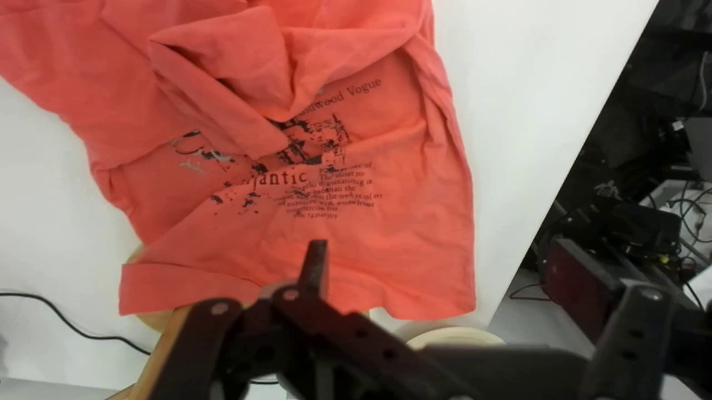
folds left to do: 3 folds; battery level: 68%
Say which is nearer to the lens: the spot at <237, 214> or the spot at pixel <233, 119>. Answer: The spot at pixel <233, 119>, by the look of it.
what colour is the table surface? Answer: white
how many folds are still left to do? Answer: 3 folds
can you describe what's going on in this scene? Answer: a coral-red piece of clothing with dark printed text lies bunched up on a white table. dark gripper parts show at the bottom, along with a thin black cable on the left and a pale round object near the bottom edge. off to the right, past the table edge, there's a dark jumble of cables and equipment.
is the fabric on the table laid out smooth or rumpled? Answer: rumpled and partly folded over
What's the depth of the spot at <139, 144> in this frame (centimeters)? Answer: It's 37.9 cm away.
